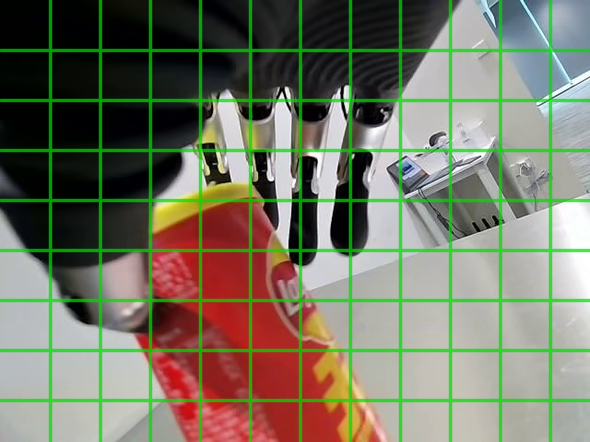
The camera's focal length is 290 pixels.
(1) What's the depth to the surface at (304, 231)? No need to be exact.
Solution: 0.16 m
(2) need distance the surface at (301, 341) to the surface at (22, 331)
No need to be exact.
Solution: 0.58 m
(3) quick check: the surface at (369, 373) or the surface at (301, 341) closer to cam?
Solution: the surface at (301, 341)
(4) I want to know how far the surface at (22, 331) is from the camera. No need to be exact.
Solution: 0.47 m
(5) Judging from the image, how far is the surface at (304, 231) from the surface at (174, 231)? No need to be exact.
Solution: 0.08 m
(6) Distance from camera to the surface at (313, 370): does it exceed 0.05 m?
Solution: yes
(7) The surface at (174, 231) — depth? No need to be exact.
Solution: 0.09 m
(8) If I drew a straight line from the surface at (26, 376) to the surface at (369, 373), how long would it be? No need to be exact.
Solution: 0.52 m
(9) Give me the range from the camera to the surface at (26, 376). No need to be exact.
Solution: 0.46 m
